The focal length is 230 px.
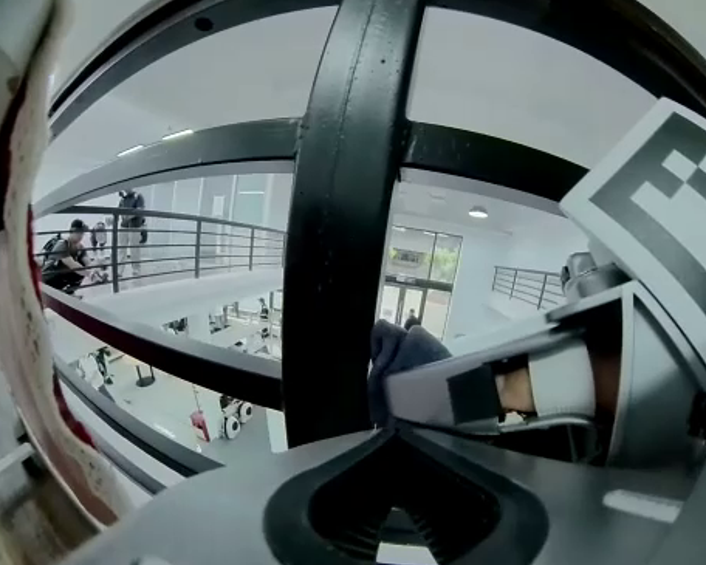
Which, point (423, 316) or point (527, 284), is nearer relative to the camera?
point (527, 284)

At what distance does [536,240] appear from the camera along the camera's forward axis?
4.497 metres

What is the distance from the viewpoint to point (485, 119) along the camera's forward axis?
3225 millimetres

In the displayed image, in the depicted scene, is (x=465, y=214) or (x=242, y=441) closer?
(x=242, y=441)

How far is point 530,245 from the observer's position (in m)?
4.766

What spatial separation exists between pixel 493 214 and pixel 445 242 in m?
1.723

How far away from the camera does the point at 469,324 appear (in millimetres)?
6914

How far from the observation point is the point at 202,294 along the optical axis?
9.732 feet

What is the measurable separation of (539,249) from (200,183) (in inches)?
309.87

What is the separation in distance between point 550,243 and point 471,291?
3216 millimetres

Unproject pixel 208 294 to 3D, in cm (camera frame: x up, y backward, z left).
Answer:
(-12.7, -307.7, 200.3)

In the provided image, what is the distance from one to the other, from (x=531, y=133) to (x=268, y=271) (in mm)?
5463

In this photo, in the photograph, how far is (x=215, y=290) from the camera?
127.13 inches

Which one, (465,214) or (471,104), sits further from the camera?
(465,214)

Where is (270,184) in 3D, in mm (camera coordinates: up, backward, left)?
(2023, -4754, 1729)

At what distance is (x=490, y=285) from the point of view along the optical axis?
262.69 inches

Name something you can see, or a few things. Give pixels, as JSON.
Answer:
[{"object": "handrail", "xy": [198, 217]}]

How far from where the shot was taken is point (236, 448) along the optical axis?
3187 millimetres
